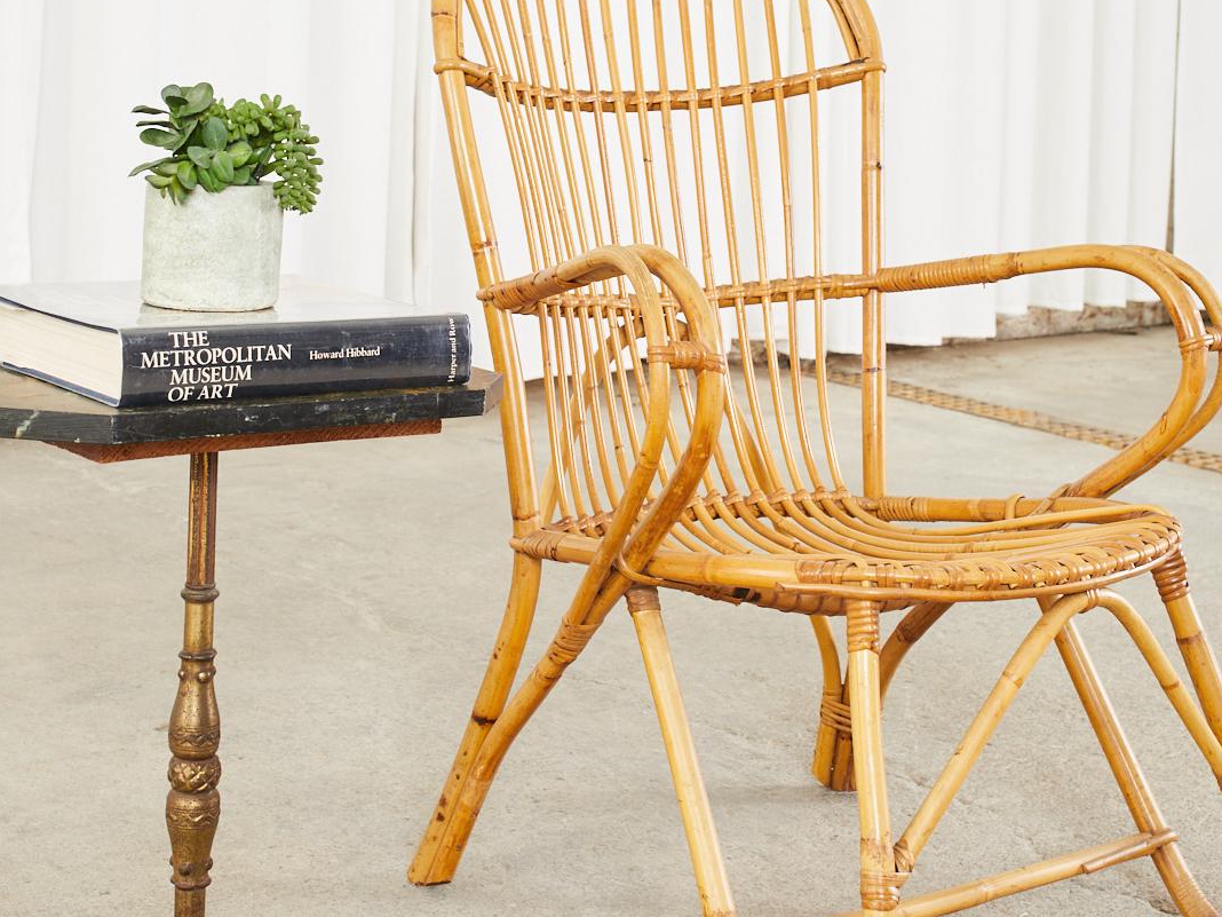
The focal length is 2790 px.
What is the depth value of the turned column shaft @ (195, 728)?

75.9 in

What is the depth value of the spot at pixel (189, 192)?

74.1 in

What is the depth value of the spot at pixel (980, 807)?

98.8 in

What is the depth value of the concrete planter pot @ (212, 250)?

74.2 in

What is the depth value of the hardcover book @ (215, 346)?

71.4 in

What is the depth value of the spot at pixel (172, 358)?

70.6 in

